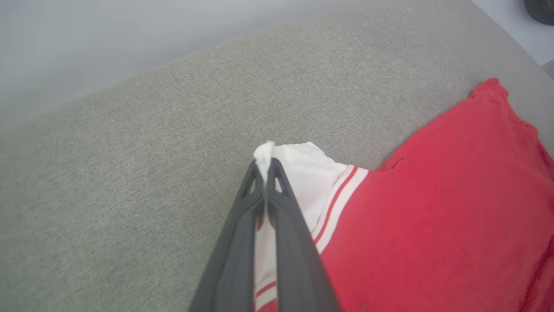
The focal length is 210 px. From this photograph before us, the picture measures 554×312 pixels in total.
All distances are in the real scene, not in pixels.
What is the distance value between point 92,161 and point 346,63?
0.977ft

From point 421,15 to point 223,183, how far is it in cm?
43.0

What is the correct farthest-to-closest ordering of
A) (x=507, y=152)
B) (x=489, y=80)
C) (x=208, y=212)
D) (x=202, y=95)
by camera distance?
1. (x=489, y=80)
2. (x=507, y=152)
3. (x=202, y=95)
4. (x=208, y=212)

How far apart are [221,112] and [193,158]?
0.06 m

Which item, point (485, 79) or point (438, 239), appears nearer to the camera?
point (438, 239)

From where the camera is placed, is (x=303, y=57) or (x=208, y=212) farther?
(x=303, y=57)

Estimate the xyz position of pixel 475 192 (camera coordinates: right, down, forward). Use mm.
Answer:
(223, 49, 230)

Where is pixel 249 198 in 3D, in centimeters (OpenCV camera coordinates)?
(-1.0, 1.8, 7.9)

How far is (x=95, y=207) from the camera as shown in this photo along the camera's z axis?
0.17 m

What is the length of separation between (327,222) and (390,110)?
158mm

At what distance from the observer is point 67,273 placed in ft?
0.49

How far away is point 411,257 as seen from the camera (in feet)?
0.63

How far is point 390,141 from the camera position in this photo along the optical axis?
0.770ft

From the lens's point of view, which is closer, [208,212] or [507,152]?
[208,212]

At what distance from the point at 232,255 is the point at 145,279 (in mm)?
145

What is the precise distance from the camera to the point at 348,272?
17.7cm

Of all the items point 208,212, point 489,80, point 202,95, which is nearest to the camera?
point 208,212

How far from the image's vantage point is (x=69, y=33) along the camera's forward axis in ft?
0.92

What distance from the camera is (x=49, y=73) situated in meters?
0.31

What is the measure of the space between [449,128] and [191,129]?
0.30 meters

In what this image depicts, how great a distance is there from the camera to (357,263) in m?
0.18

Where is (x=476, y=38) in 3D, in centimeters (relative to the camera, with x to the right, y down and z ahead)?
(35.0, -19.3, 35.3)

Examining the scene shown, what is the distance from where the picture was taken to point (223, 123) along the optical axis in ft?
0.71
